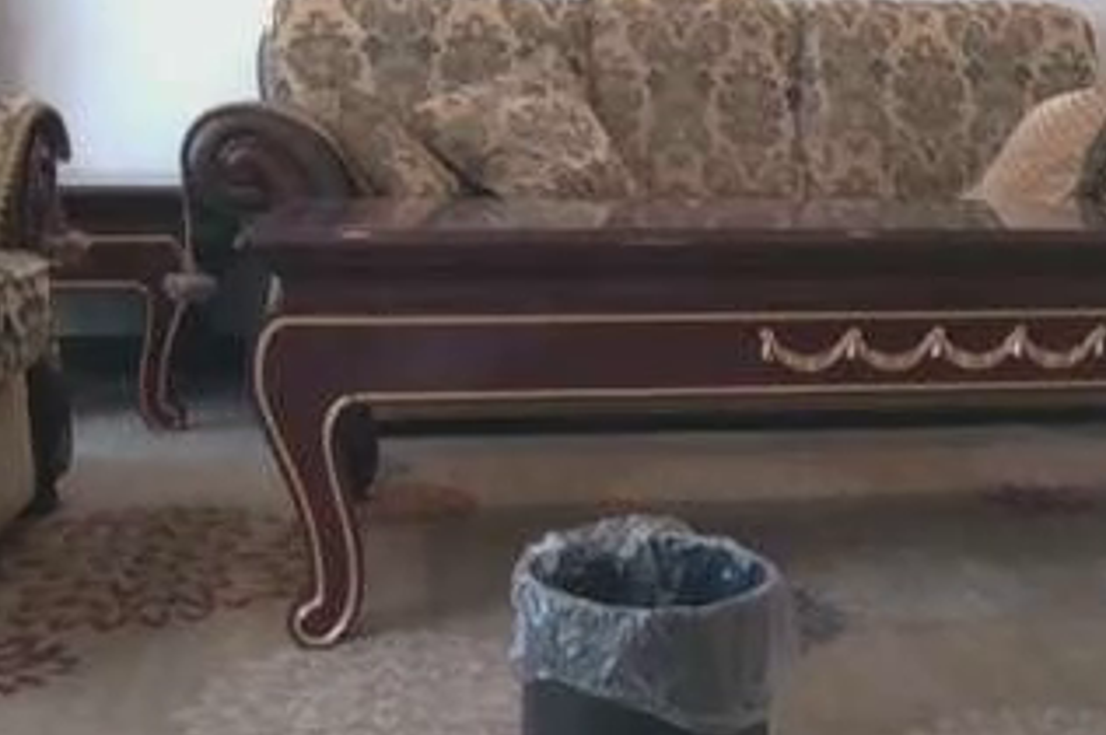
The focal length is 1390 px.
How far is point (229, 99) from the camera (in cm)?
343.4
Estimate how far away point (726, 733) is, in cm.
111.6
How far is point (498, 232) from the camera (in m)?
1.603
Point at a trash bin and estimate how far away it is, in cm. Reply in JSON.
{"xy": [652, 645], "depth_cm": 107.0}
